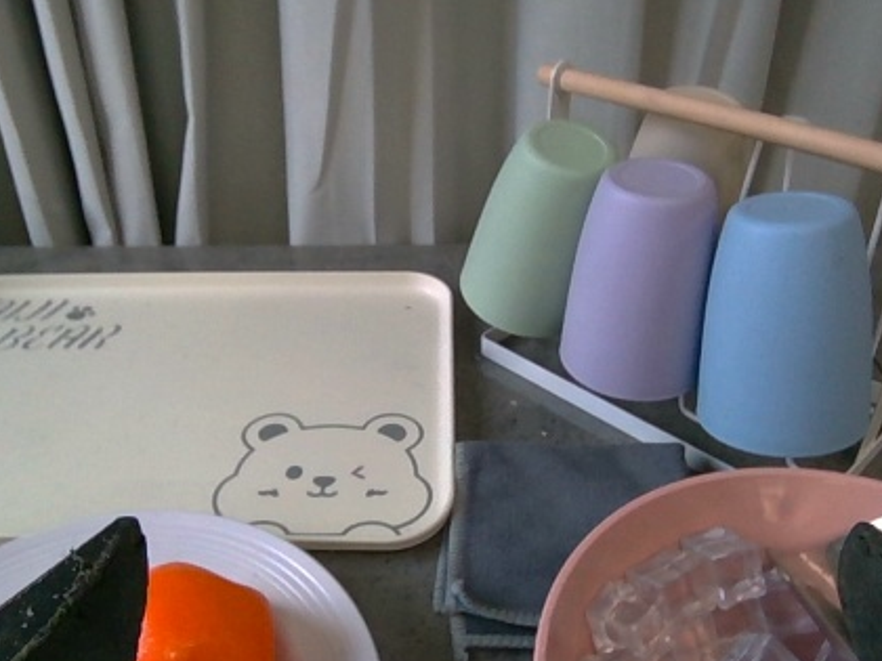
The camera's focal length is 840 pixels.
Sideways adjustment for the bear-print serving tray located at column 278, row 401? Roughly is fine.
=> Left by 0.10 m
how much to nudge the hand left or right for the grey cloth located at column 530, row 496
Roughly is fine.
=> Right by 0.04 m
If the end effector travels 0.11 m straight along where it's pointed, does it stop short of the grey cloth? Yes or no?
=> Yes
Is the bear-print serving tray beyond where the jaws end up after a 0.22 m advance along their pointing direction? Yes or no?
=> Yes
